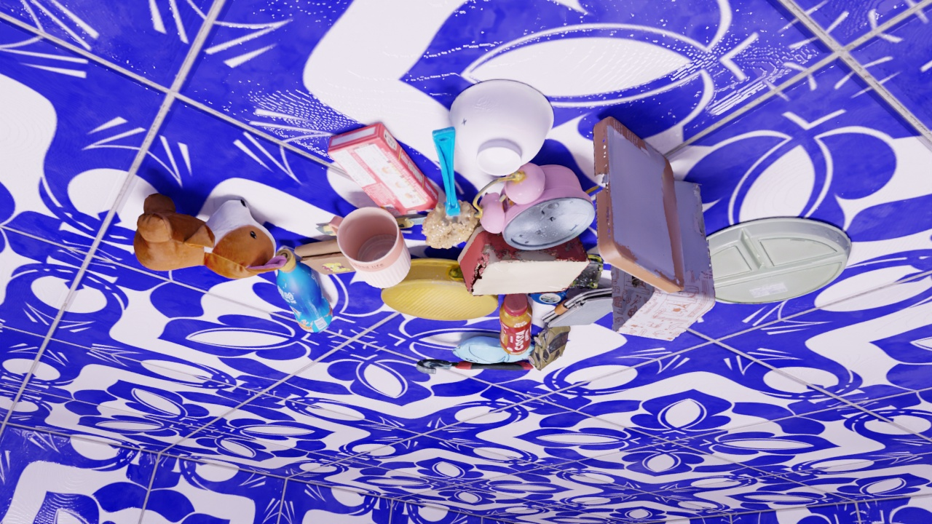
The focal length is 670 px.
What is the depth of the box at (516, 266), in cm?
91.9
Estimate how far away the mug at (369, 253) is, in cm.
92.8
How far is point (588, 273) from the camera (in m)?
0.999
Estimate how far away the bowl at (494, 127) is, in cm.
74.4
